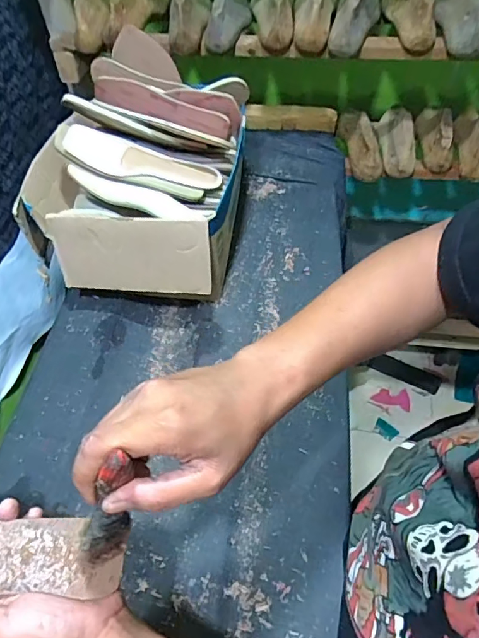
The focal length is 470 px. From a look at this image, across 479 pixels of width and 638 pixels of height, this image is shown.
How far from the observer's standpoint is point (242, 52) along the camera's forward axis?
84.0 centimetres

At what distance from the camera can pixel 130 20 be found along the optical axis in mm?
798

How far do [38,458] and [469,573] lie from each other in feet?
1.721

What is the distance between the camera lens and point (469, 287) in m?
0.361

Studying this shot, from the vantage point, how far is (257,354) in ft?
1.126

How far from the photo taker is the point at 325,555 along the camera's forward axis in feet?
1.764

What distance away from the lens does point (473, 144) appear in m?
0.926

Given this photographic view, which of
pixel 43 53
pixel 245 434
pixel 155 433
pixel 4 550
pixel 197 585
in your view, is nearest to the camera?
pixel 155 433

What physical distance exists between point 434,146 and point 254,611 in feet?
2.920

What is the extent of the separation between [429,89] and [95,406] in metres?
1.110

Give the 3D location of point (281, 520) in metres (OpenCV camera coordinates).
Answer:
(0.049, 0.245, 0.561)

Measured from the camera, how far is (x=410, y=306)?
0.398 meters

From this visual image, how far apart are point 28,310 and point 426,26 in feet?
2.923

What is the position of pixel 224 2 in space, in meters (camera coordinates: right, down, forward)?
(-0.026, -0.513, 0.777)

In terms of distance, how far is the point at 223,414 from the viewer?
295 mm

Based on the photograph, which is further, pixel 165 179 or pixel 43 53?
pixel 43 53

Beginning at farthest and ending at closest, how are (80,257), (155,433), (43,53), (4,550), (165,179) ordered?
1. (43,53)
2. (165,179)
3. (80,257)
4. (4,550)
5. (155,433)

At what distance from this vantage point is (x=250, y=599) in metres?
0.516

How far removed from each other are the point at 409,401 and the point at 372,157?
920 millimetres

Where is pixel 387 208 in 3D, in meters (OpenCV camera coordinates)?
(0.385, -0.287, 1.261)

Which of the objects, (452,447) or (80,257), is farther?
(80,257)

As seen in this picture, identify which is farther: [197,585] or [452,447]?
[197,585]

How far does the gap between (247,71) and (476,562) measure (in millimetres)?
1162
